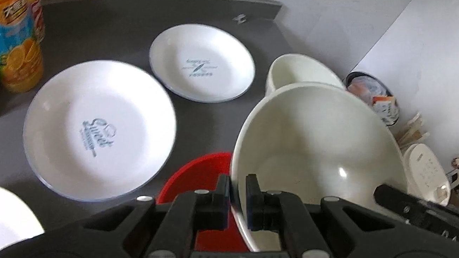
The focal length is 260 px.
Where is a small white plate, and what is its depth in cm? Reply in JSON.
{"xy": [201, 63], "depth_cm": 44.8}
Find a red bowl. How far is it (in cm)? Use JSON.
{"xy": [199, 174], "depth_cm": 27.6}
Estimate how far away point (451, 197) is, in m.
0.971
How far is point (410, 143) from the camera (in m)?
0.734
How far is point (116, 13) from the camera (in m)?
0.439
